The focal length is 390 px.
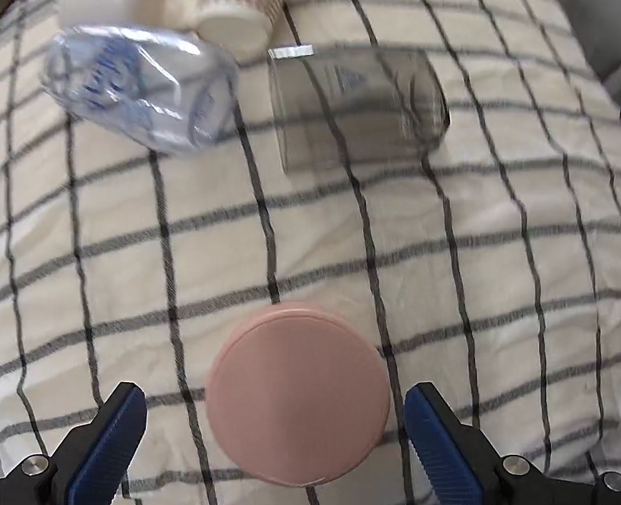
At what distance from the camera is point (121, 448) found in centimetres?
8.2

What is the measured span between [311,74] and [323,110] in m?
0.021

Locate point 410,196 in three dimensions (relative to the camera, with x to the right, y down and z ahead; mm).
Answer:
(63, -36, 236)

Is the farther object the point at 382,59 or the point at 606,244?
the point at 606,244

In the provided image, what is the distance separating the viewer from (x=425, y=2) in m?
0.269

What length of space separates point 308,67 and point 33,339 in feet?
0.794

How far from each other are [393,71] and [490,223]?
0.379 feet

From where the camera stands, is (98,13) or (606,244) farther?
(606,244)

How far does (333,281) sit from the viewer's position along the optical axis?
0.733 feet

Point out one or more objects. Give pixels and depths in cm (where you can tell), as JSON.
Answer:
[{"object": "clear plastic cup", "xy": [142, 87]}, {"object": "checked tablecloth", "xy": [343, 237], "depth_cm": 22.8}, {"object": "smoky glass tumbler", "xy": [355, 112]}, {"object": "pink cup", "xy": [299, 394], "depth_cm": 11.0}]

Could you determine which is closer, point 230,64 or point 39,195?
point 230,64

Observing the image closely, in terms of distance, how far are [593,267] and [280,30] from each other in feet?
0.957

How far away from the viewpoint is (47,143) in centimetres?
23.0

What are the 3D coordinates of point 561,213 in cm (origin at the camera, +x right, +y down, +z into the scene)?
(18.6, -3.2, 24.1)

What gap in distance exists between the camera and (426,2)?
0.269 m

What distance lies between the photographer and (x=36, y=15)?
25.3cm

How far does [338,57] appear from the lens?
0.622 feet

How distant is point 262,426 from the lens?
0.107 meters
